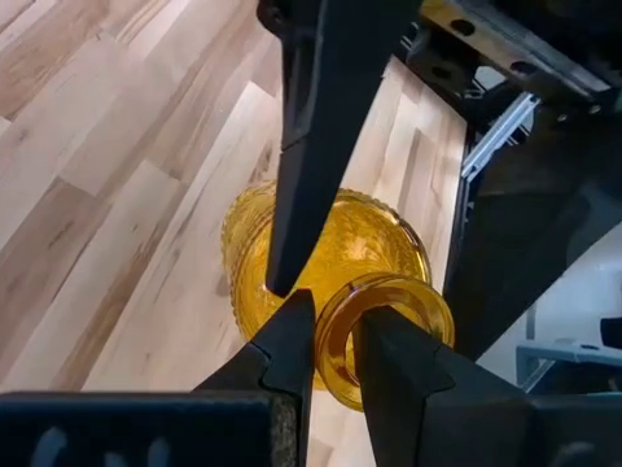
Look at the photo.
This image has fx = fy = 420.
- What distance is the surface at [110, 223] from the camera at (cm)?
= 31.6
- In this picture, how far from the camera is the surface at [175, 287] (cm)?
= 33.1
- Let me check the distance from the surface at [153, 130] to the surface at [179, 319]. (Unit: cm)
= 16.3
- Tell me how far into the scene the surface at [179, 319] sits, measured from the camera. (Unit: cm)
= 32.6
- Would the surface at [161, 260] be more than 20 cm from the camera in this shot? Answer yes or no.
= yes
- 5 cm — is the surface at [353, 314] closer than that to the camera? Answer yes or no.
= no
